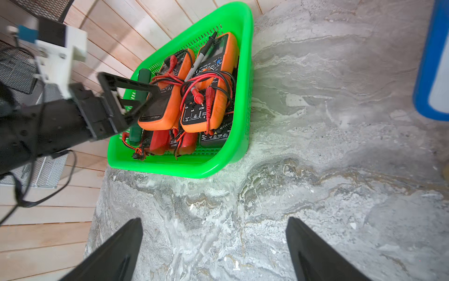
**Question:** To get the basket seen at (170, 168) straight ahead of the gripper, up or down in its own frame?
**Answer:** down

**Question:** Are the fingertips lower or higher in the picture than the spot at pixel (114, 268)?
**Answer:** higher

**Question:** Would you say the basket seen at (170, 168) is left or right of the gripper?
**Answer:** left

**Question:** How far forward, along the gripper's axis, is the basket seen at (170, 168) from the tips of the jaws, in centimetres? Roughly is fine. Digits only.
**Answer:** 12

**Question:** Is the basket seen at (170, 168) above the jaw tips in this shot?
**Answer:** yes

